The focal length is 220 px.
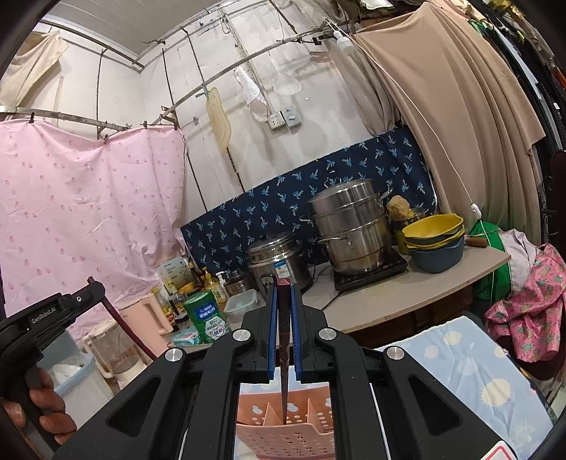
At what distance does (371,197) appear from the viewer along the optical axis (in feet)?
2.328

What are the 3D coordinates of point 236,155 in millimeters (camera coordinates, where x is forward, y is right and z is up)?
(1242, -291, 498)

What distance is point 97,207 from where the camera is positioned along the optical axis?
72.5 cm

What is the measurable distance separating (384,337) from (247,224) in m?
0.881

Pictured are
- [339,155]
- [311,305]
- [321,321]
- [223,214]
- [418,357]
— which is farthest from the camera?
[223,214]

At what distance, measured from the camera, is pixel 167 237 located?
3.770 feet

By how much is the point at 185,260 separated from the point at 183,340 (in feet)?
2.151

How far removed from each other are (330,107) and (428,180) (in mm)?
686

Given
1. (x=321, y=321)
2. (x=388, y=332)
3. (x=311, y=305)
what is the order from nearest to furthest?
(x=321, y=321)
(x=388, y=332)
(x=311, y=305)

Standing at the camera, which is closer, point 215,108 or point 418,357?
point 418,357

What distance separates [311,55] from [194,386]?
5.130ft

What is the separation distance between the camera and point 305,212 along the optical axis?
1116 millimetres

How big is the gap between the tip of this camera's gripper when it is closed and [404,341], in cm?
46.6

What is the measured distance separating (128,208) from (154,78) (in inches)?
49.62

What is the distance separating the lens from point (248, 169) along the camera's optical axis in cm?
124.5

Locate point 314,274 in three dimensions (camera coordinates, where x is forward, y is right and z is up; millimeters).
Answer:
(1093, 152, -185)

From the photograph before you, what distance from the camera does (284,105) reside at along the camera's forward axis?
1134 mm

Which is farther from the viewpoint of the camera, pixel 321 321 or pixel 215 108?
pixel 215 108

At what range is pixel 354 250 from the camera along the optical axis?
0.736 metres

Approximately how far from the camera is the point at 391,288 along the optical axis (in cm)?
65.6

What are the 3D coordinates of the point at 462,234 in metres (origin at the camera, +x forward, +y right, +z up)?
(0.540, 0.579, 0.011)

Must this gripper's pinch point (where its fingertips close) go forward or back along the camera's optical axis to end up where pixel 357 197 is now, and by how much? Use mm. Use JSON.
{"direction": "forward", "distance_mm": 573}

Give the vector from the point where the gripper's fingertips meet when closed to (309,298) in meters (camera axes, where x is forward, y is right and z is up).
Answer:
(0.729, 0.097, -0.208)

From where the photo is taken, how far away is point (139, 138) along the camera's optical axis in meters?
0.974

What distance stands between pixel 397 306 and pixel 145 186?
127.8 centimetres

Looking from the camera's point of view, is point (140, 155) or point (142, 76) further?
point (142, 76)

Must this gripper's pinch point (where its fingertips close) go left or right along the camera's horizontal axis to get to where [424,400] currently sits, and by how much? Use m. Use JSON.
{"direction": "right", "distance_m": 0.043}
